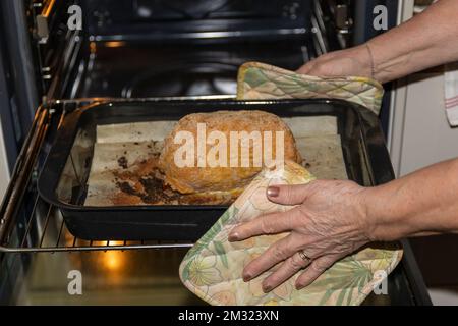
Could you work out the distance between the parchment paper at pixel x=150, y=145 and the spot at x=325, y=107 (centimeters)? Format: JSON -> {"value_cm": 24.1}
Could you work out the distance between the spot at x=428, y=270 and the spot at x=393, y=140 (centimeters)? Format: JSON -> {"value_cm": 25.8}
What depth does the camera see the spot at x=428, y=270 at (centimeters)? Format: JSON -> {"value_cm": 198.7}
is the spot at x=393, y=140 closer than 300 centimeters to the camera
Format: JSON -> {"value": true}
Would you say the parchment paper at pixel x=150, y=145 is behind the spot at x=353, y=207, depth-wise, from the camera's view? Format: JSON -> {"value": true}
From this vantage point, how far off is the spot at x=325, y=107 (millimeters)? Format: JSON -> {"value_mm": 1666}
